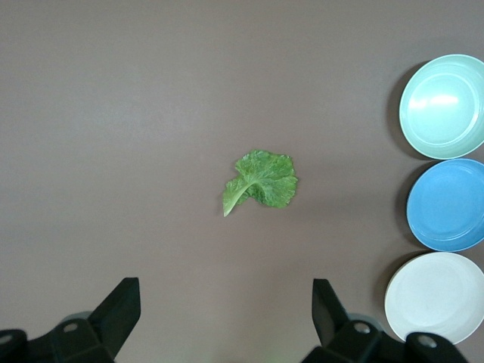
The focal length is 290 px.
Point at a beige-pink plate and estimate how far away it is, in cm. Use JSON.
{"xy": [435, 297], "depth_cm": 65.1}
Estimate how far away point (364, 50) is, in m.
0.571
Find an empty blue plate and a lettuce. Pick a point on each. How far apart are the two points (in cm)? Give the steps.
Empty blue plate: pixel (450, 205), depth ≈ 61.7 cm
Lettuce: pixel (261, 181), depth ≈ 59.5 cm
Gap across the image ≈ 40.7 cm
Depth gap = 61.7 − 59.5 = 2.2 cm
Distance = √(gap across the image² + depth gap²) = √(40.7² + 2.2²) = 40.8 cm
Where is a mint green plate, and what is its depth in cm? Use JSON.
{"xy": [442, 106], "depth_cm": 58.1}
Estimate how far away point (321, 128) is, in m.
0.596
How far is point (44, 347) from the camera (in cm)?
10.1
